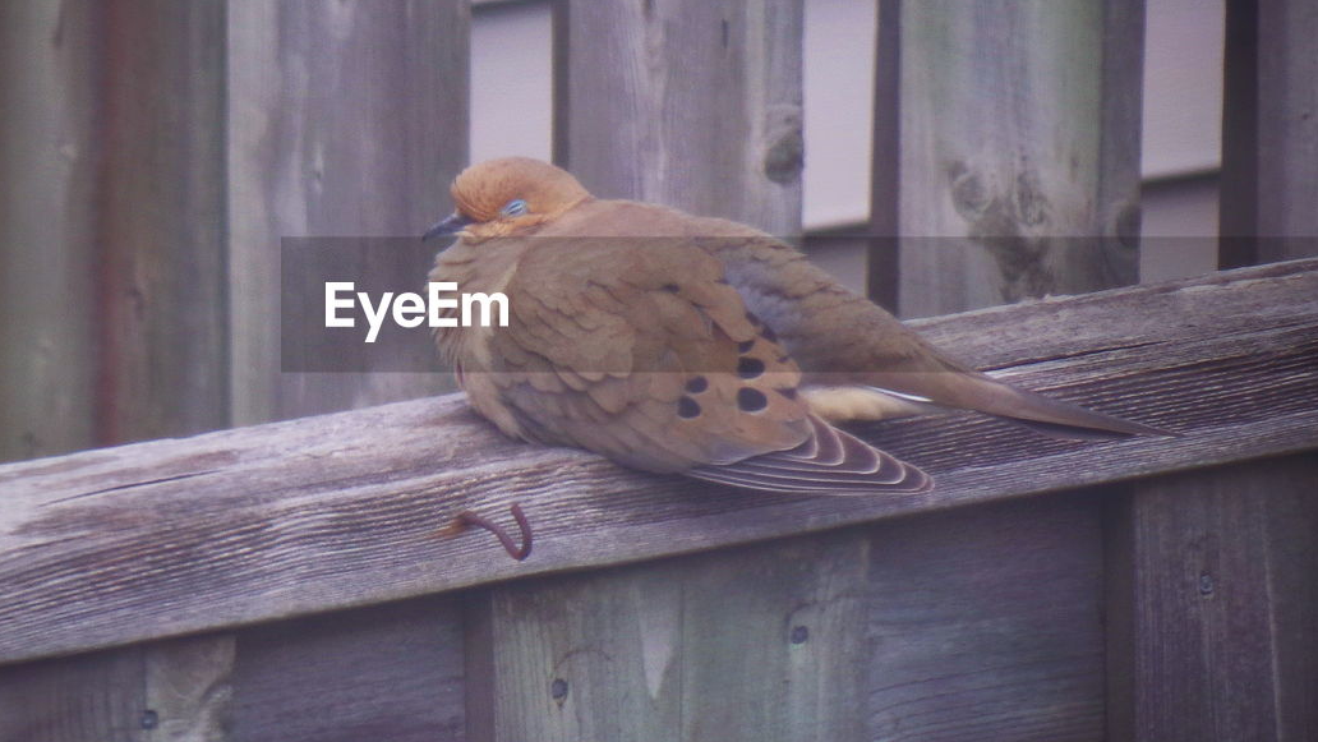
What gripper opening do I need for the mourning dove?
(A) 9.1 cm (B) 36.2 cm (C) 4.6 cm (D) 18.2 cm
(A)
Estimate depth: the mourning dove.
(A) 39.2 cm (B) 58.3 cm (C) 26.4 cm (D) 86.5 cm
(D)
